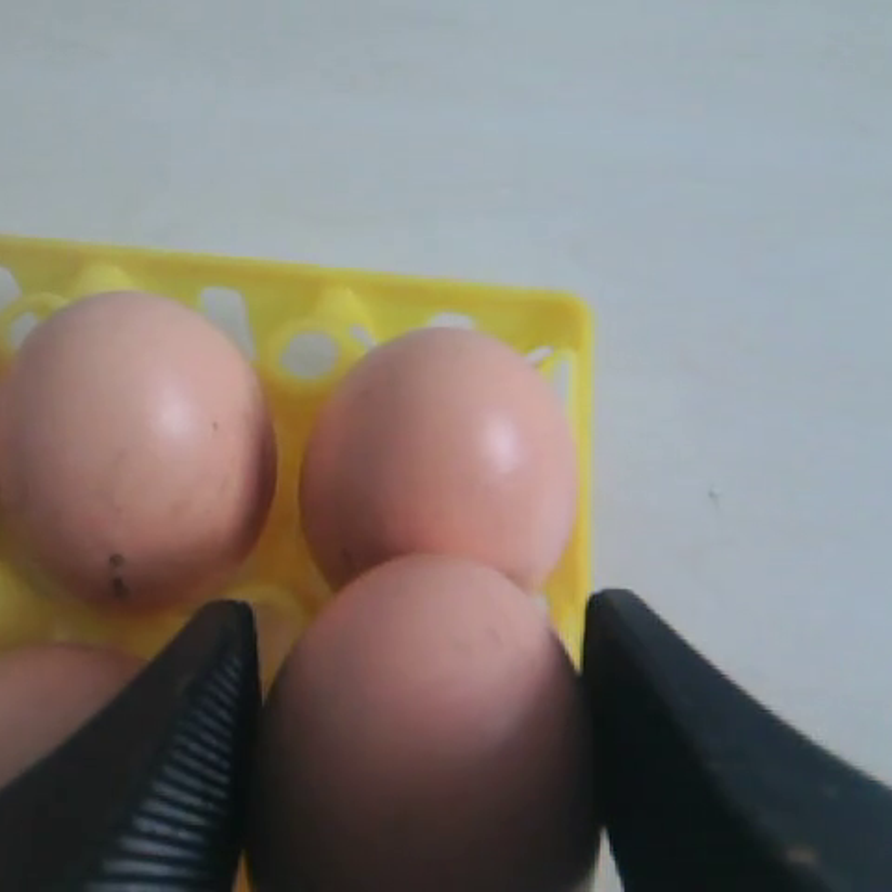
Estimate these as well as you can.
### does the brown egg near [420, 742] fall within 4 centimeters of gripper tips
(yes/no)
Yes

